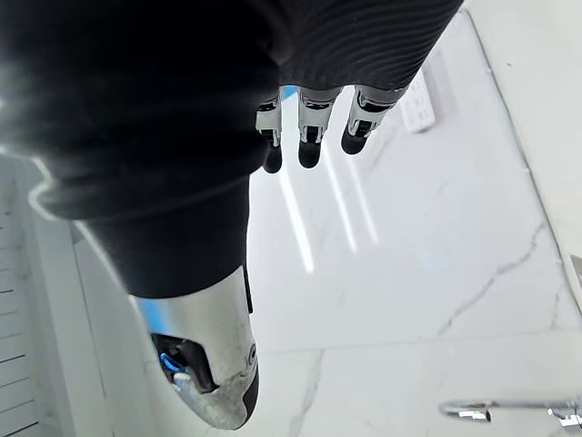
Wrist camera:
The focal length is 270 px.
The scene depth at the point at [189, 282] is 6.3 centimeters.
The estimated depth of the point at [320, 283] from the camera is 97.5 centimeters.
The direct distance between the point at [434, 102] and the point at [320, 283] works out to 64.7 centimeters.
Of the point at [315, 393] and the point at [469, 294], the one nearer the lens is the point at [469, 294].
From the lens, the point at [434, 102] is about 74.7 centimeters away.
The straight-line distance between the point at [469, 294] and the point at [315, 393] is 63.7 centimeters.
Measured from the camera, the point at [428, 341] is 79.3 centimeters away.
The point at [428, 341] and the point at [357, 384] are 28.7 centimeters apart.
